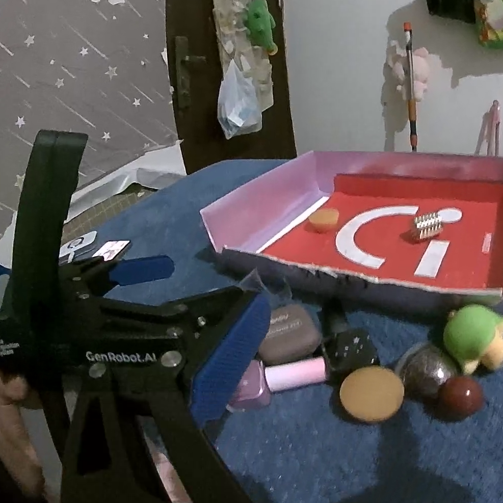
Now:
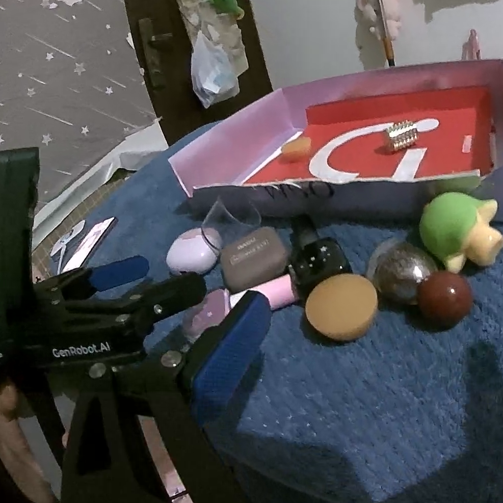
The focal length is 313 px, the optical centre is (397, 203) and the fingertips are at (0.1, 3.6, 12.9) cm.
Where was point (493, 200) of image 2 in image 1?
out of view
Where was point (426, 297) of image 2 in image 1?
[445, 396]
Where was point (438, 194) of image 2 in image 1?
[462, 305]
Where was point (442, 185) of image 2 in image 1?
[467, 298]
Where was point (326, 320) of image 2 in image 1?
[356, 404]
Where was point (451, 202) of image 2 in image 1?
[475, 316]
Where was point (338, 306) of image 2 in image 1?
[367, 393]
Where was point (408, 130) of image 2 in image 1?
[433, 220]
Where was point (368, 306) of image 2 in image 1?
[395, 396]
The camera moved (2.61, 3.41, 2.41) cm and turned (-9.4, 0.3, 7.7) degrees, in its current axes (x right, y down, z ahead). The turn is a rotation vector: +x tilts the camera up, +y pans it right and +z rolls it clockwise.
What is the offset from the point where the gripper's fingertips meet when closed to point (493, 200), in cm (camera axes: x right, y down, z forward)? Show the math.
In image 1: out of view, so can't triangulate
Depth by eye ≈ 17.0 cm
Right of the camera ≈ 5.4 cm
Down from the camera ≈ -0.2 cm
From the fingertips = (right, down, depth) - fingertips = (5.4, -0.2, 17.0) - (0.1, 3.6, 12.9) = (5.3, -3.8, 4.1) cm
Would closing now pinch that exact spot? no
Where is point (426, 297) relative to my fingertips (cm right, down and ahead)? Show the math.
In image 1: (445, 396)
Lens distortion: too large to triangulate
Depth by eye ≈ 14.3 cm
Right of the camera = (x - centre x) · depth / focal length = (426 - 397) · 14.3 / 313 = 1.3 cm
Down from the camera = (y - centre y) · depth / focal length = (297 - 203) · 14.3 / 313 = 4.3 cm
From the fingertips = (right, down, depth) - fingertips = (1.3, 4.3, 14.3) - (0.1, 3.6, 12.9) = (1.2, 0.7, 1.4) cm
Would closing now pinch that exact spot? maybe
